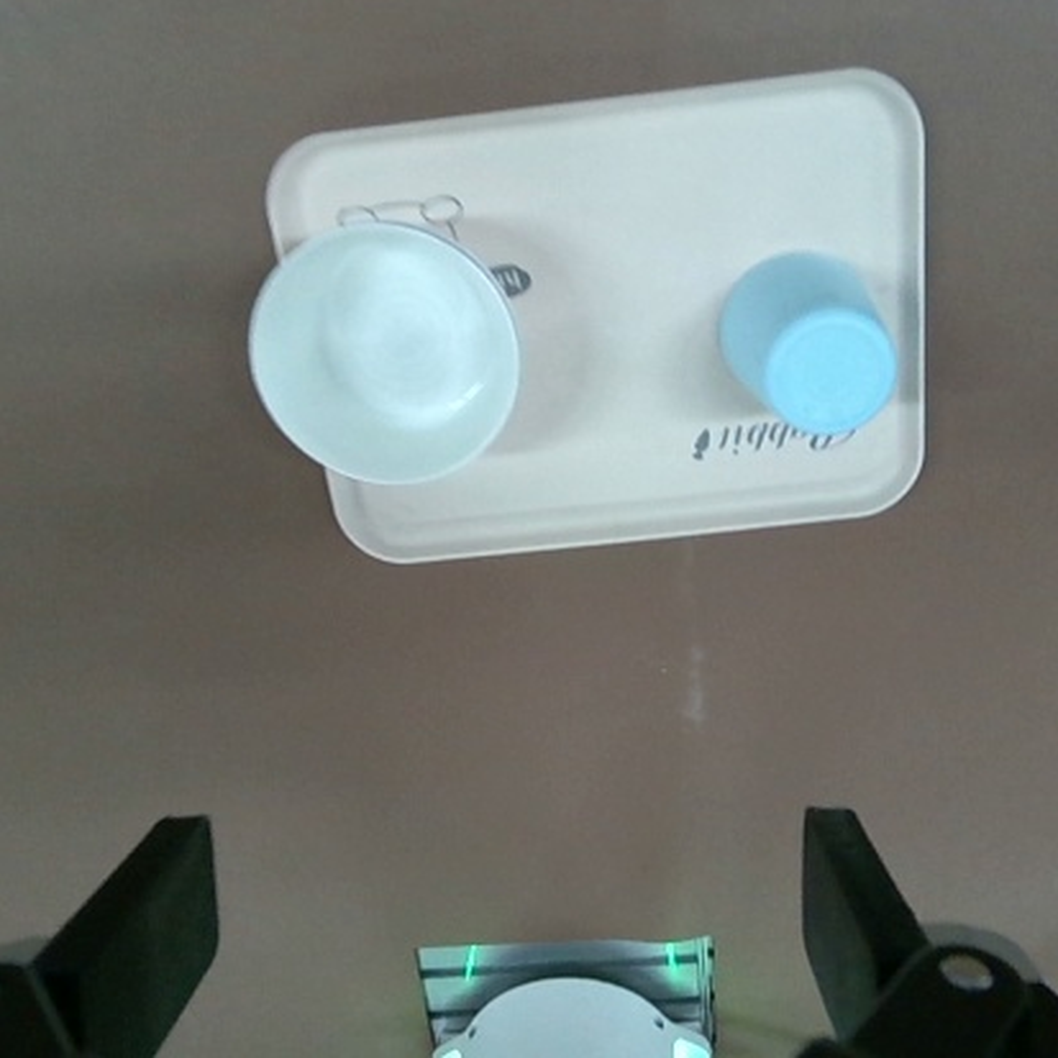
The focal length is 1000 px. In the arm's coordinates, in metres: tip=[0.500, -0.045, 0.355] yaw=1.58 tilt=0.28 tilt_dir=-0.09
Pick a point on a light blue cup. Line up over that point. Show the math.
Light blue cup: pixel (805, 341)
Where the gripper would land: (573, 326)
Gap right in the image ≈ 0.096 m
Gap up in the image ≈ 0.016 m
Image right, in the arm's axes = (cos(yaw), sin(yaw)) = (cos(1.58), sin(1.58)) = (-0.009, 1.000)
Image up, in the arm's axes = (-sin(yaw), cos(yaw)) = (-1.000, -0.009)
Move = gap right × image right + gap up × image up = 0.096 × (-0.009, 1.000) + 0.016 × (-1.000, -0.009) = (-0.017, 0.096) m
New position = tip + move = (0.500, -0.045) + (-0.017, 0.096) = (0.483, 0.051) m
Distance to move = √((-0.017)² + 0.096²) = 0.097 m
Lined up already (within 0.02 m)? 0.097 ≥ 0.02, so no
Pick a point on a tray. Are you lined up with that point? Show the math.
Tray: pixel (623, 206)
Where the gripper would land: (573, 326)
Gap right in the image ≈ 0.026 m
Gap up in the image ≈ 0.059 m
Image right, in the arm's axes = (cos(yaw), sin(yaw)) = (cos(1.58), sin(1.58)) = (-0.009, 1.000)
Image up, in the arm's axes = (-sin(yaw), cos(yaw)) = (-1.000, -0.009)
Move = gap right × image right + gap up × image up = 0.026 × (-0.009, 1.000) + 0.059 × (-1.000, -0.009) = (-0.059, 0.025) m
New position = tip + move = (0.500, -0.045) + (-0.059, 0.025) = (0.441, -0.020) m
Distance to move = √((-0.059)² + 0.025²) = 0.064 m
Lined up (within 0.02 m)? 0.064 ≥ 0.02, so no
